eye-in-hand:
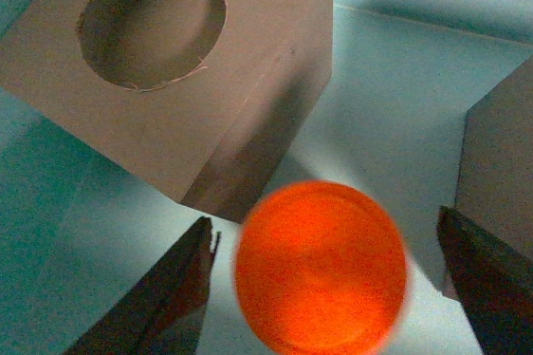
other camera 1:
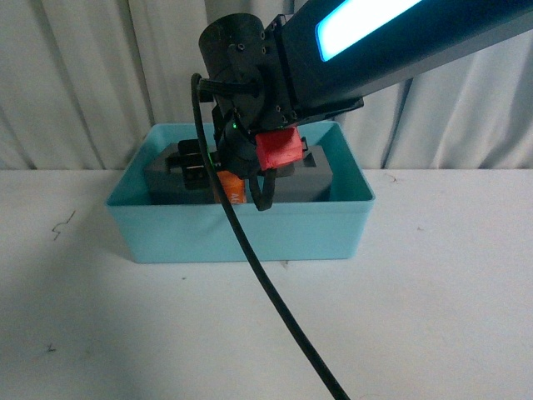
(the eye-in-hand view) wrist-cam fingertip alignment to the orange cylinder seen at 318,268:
right by 0 cm, then down by 1 cm
